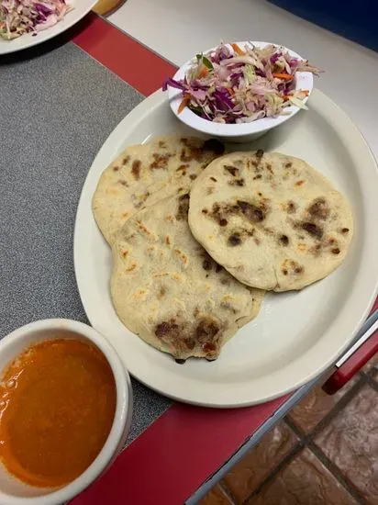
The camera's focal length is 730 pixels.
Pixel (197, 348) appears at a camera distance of 0.503 m.
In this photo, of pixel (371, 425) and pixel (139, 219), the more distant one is pixel (371, 425).
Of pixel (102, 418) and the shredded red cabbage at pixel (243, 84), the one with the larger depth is the shredded red cabbage at pixel (243, 84).
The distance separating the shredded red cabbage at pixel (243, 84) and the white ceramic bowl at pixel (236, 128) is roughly 0.044 m.
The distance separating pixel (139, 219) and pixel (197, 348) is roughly 0.107 m.
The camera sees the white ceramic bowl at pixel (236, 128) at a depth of 0.550 m.
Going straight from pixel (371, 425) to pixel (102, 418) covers 0.418 m.
